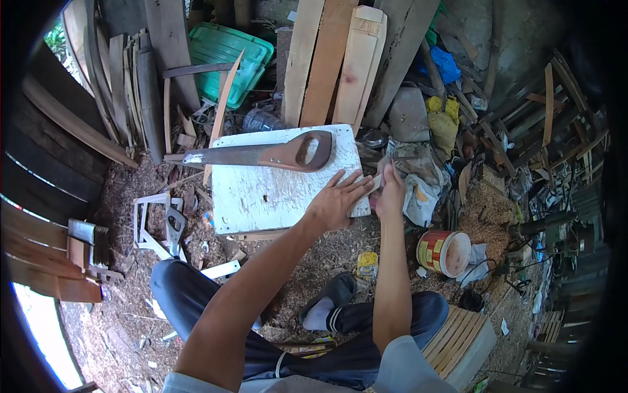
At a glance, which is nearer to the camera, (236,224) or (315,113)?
(236,224)

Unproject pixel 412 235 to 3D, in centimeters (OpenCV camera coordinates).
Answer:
(47.7, 17.8, 83.5)

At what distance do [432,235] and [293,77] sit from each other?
33.30 inches

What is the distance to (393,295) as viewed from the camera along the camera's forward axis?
1.039ft

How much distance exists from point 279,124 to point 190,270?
1.983 feet

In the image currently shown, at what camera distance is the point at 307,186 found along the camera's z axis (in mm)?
440

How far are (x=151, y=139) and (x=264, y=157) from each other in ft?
2.323

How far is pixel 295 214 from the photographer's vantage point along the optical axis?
1.398 ft

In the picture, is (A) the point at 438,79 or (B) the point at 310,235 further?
(A) the point at 438,79

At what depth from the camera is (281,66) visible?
2.403ft

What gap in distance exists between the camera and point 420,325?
376mm

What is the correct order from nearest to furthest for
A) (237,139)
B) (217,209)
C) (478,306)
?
(217,209) → (237,139) → (478,306)

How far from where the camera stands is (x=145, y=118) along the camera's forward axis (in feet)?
2.060

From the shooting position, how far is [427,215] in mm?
790

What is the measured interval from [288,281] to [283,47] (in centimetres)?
92.3

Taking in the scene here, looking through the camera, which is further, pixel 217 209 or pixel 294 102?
pixel 294 102

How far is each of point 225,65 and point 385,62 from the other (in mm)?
611

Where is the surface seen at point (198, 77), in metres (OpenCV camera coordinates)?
(-0.542, -0.585, 0.756)

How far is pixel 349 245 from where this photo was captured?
76.9cm

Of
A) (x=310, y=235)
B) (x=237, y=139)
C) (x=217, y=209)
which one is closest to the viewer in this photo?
(x=310, y=235)

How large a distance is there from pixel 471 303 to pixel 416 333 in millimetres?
770

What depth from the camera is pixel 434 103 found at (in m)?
0.822

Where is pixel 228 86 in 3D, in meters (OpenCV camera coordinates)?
(-0.313, -0.427, 0.651)
